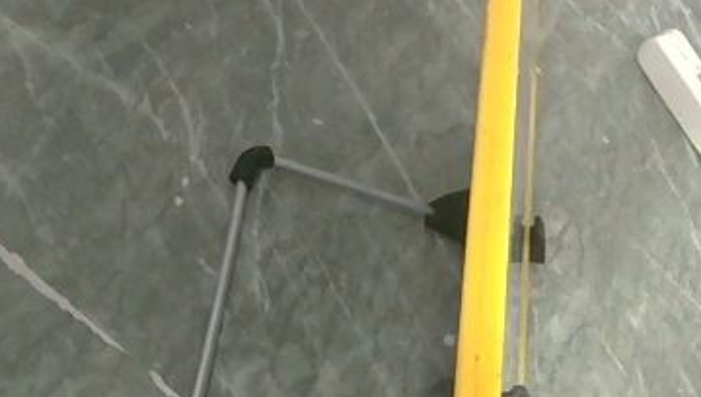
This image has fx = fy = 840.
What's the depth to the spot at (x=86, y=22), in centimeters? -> Approximately 41.4cm.
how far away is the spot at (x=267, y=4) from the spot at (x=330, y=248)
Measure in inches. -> ~5.5in
